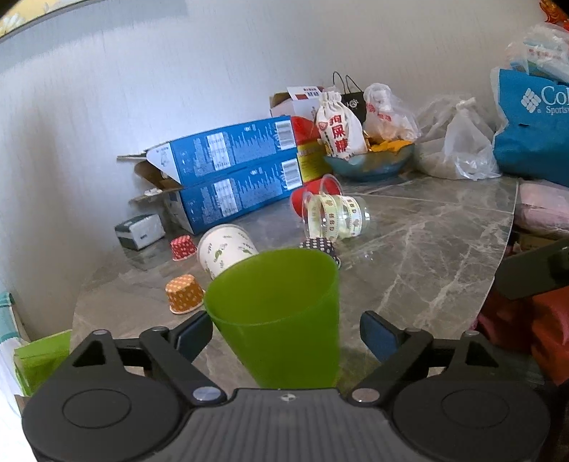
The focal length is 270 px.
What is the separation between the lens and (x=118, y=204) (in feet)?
2.150

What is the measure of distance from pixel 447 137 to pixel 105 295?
0.795 m

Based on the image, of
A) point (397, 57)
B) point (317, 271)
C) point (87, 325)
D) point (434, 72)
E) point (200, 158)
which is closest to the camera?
point (317, 271)

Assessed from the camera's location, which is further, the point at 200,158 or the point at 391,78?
the point at 391,78

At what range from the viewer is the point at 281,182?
0.660 m

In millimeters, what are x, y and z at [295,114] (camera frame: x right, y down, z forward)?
(36, -388, 838)

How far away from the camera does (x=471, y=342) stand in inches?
2.94

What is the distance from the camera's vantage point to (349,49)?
3.090 ft

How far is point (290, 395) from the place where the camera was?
0.188 feet

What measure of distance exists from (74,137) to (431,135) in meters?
0.959

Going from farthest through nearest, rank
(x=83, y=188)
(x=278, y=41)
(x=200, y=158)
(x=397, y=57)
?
(x=278, y=41)
(x=397, y=57)
(x=83, y=188)
(x=200, y=158)

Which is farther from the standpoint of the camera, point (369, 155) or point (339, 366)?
point (369, 155)

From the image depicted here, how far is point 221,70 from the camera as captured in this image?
2.558 feet

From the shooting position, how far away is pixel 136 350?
0.270 feet

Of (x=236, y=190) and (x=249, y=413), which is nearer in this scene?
(x=249, y=413)

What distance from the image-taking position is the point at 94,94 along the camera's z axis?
55.2 cm

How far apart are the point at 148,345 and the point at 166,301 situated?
26.5cm

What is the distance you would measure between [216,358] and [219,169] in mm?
435

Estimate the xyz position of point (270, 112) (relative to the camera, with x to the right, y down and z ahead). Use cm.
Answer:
(-5.0, -43.7, 92.5)

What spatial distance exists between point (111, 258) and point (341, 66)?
112.9 cm

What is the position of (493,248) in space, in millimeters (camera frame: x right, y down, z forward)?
(247, 15, 246)

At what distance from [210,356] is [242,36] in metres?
1.025

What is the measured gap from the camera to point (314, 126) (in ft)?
2.302
